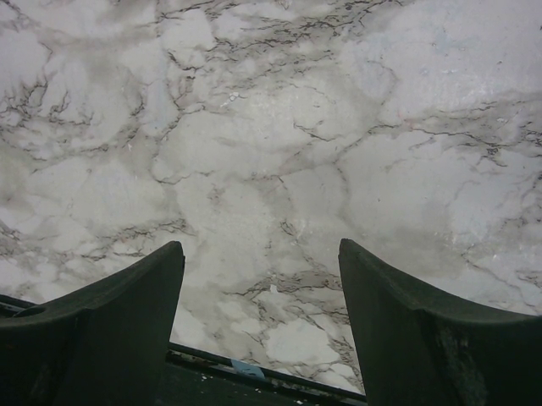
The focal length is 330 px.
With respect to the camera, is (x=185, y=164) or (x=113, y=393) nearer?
(x=113, y=393)

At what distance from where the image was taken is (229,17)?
9.03 inches

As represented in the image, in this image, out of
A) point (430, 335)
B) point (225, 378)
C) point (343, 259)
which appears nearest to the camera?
point (430, 335)

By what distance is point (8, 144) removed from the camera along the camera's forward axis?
32.0 centimetres

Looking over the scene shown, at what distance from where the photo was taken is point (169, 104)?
0.841ft

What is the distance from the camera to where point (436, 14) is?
191 mm

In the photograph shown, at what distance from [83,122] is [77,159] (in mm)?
34

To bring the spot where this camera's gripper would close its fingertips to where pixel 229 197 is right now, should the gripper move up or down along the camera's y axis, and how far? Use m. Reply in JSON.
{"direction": "up", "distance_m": 0.025}

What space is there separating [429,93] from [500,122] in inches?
1.70

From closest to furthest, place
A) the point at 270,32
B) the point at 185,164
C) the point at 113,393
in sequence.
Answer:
the point at 113,393
the point at 270,32
the point at 185,164

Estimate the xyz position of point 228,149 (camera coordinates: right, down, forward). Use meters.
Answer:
(-0.033, -0.041, 0.248)

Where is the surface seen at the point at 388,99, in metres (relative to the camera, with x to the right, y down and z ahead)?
(0.072, -0.066, 0.208)

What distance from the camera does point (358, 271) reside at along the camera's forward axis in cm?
11.6

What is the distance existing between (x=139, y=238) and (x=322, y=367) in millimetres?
187

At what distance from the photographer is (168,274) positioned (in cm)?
12.8

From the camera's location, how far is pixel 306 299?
9.88 inches

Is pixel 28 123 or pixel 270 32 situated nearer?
pixel 270 32

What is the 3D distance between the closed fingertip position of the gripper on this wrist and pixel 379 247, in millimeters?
111

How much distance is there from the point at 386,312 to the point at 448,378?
0.027 metres

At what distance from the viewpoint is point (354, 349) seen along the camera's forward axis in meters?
0.247

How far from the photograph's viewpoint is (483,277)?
210 millimetres

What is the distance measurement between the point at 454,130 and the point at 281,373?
0.224 metres

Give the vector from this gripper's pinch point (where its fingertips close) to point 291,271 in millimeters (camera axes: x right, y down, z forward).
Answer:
(20, 30, 101)

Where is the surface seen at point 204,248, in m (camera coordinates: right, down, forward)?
(-0.056, 0.035, 0.271)

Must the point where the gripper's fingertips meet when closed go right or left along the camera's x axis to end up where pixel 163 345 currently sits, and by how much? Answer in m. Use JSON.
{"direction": "left", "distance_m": 0.034}

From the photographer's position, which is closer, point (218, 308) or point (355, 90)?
point (355, 90)

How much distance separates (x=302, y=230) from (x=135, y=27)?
20.2 centimetres
